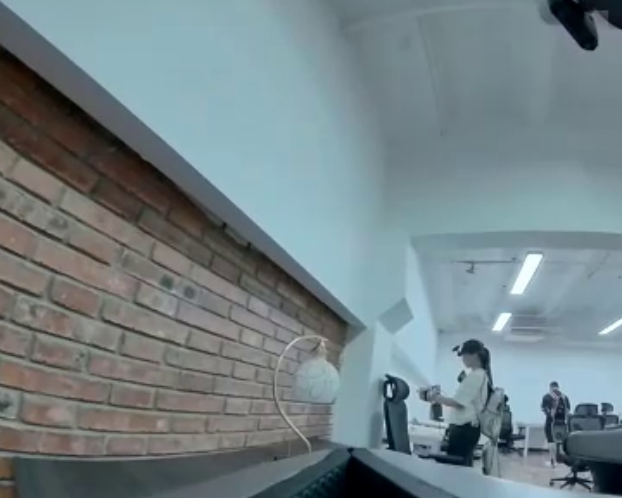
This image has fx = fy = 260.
0.81 m: is point (x=368, y=192) farther than that from the camera?
yes
When you look at this picture and think about how far things are from the camera, which would you say is nearer, point (x=408, y=232) or point (x=125, y=256)?
point (x=125, y=256)
Looking at this photo, is point (x=370, y=363) or point (x=456, y=165) farther from where the picture was taken?
point (x=456, y=165)
How far away from the viewer does point (x=505, y=101) sit?
roughly 1.84 m
